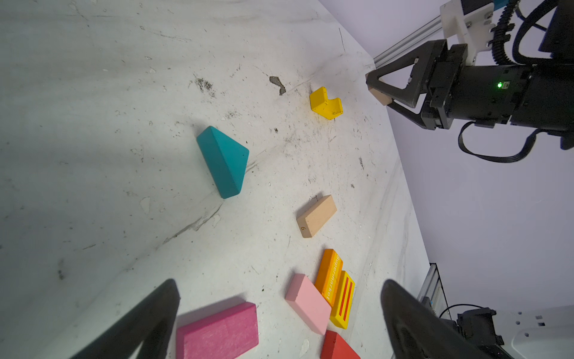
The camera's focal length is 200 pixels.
gripper advance to level with the tan wooden block at (315, 217) = 151 millimetres
the tan wooden block at (315, 217) L/R = Right
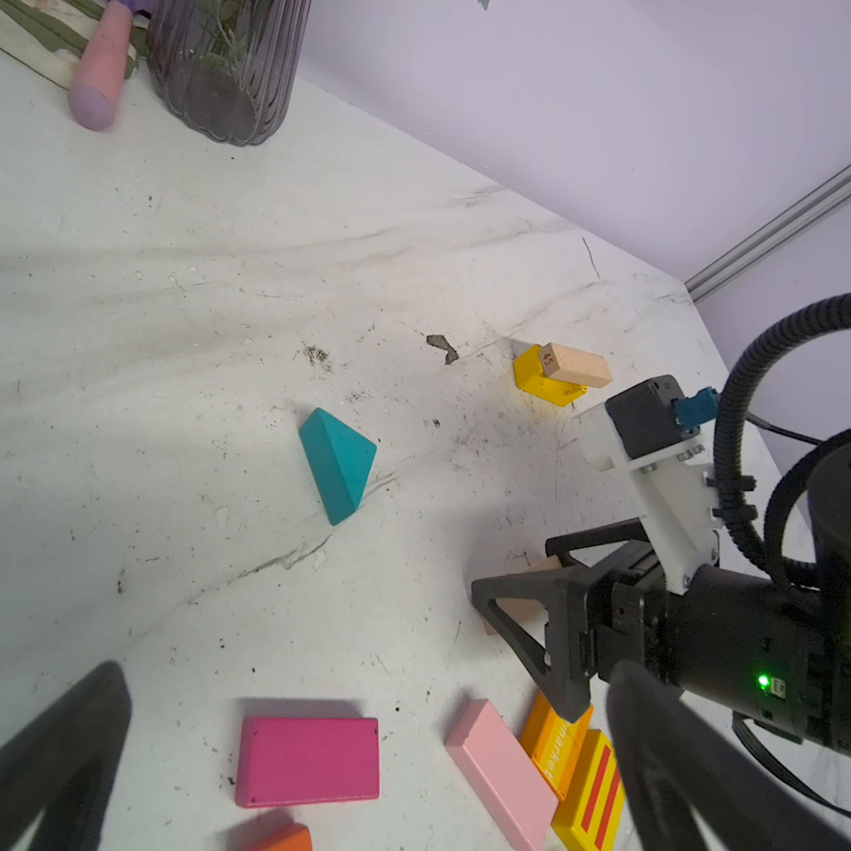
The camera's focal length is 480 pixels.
gripper advance to level with the pink block at (307, 760) = 60 millimetres
the yellow notched block at (552, 740) L/R = Right
